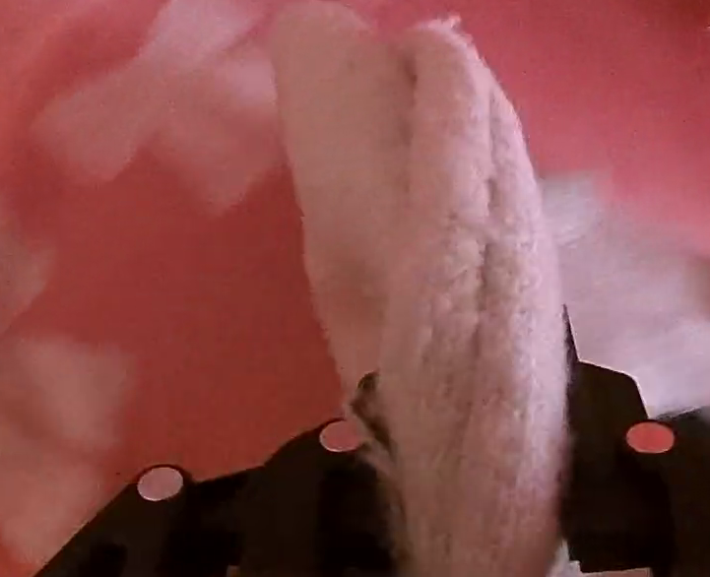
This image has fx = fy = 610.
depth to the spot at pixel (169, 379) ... 19cm
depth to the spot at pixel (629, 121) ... 32cm
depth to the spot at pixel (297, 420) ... 20cm
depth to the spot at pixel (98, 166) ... 21cm
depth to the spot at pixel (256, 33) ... 25cm
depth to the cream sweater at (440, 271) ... 9cm
